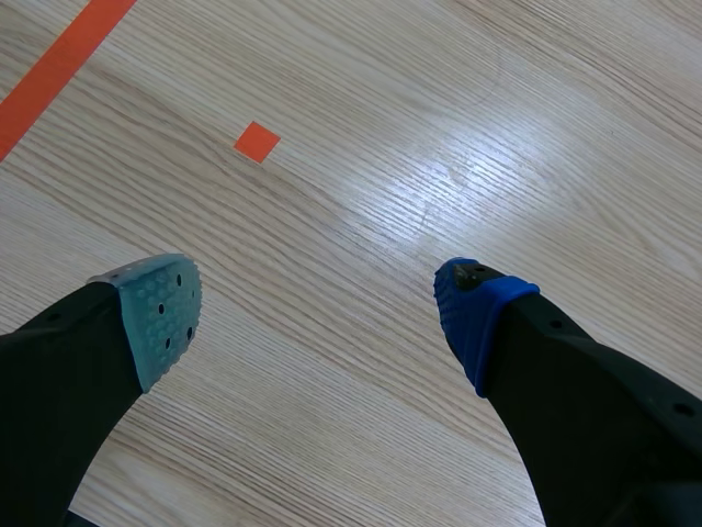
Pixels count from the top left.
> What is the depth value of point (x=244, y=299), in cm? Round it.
That's 24 cm.
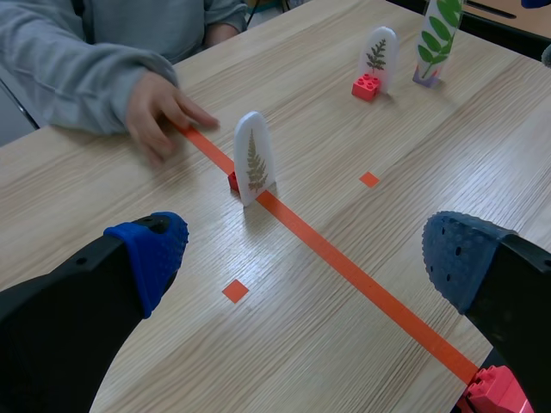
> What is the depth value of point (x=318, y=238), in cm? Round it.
That's 38 cm.
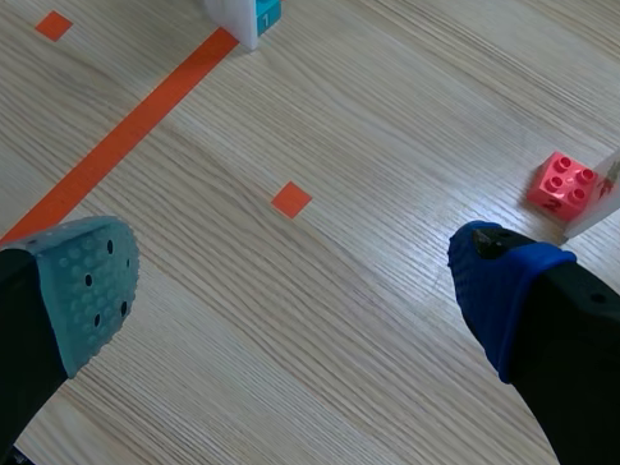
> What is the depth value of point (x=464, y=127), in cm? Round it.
That's 36 cm.
